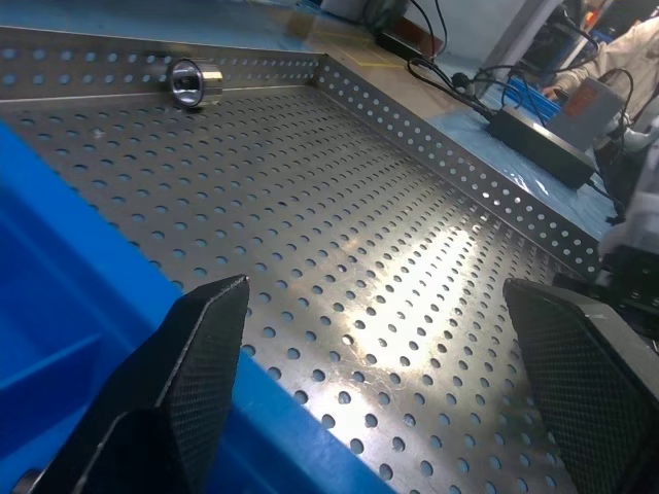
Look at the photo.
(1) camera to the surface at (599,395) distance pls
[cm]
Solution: 6.7 cm
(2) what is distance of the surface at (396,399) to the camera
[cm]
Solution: 19.2 cm
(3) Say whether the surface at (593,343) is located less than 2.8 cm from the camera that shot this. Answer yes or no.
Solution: No
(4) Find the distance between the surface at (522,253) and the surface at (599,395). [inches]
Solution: 14.3 in
